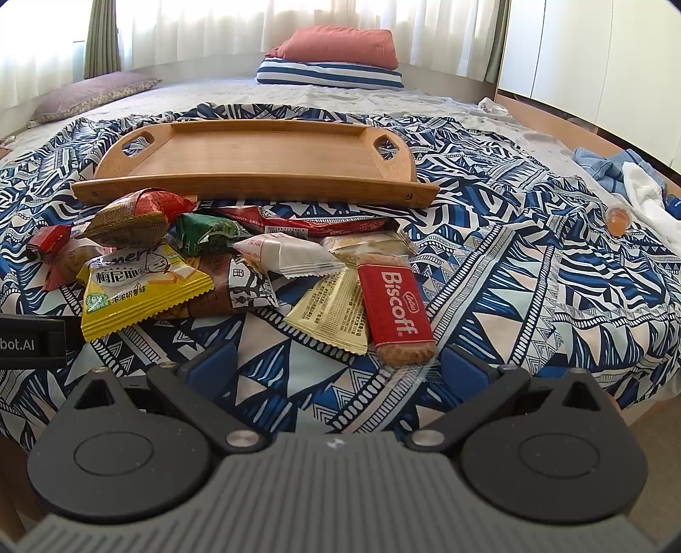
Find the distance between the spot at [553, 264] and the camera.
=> ~0.234 meters
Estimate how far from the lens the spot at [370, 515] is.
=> ~0.038 meters
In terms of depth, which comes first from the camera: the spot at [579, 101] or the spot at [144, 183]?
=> the spot at [144, 183]
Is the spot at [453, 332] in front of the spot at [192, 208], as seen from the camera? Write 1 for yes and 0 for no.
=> 1
